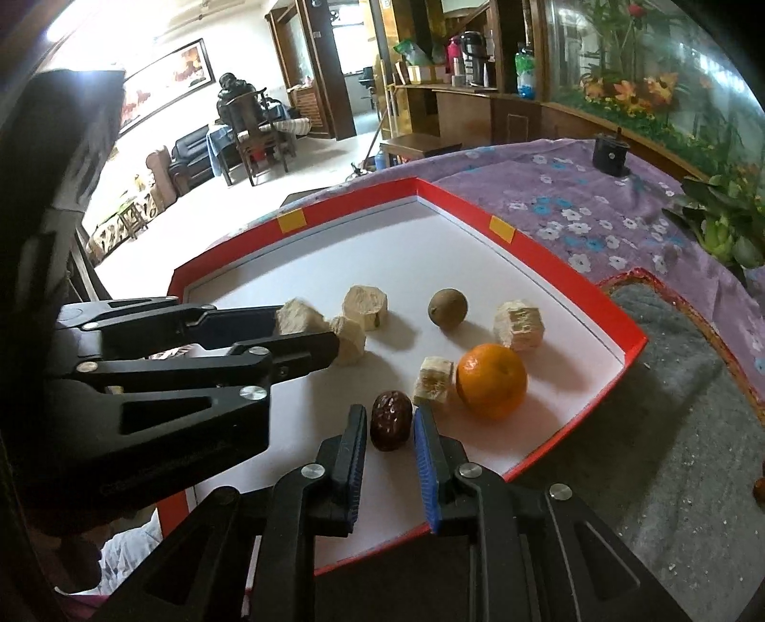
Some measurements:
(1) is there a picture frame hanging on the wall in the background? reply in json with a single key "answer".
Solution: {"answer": "yes"}
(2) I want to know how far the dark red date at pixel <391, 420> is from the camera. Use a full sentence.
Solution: The camera is separated from the dark red date at pixel <391, 420> by 121 mm.
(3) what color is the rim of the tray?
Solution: the rim is red, with a couple of yellow patches.
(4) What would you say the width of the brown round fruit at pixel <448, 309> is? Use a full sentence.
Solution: The breadth of the brown round fruit at pixel <448, 309> is about 22 mm.
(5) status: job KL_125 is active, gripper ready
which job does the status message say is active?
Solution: the active job is KL_125.
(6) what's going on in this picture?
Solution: black gripper jaws are reaching over a shallow tray holding some small food-like items, with a living space in the background.
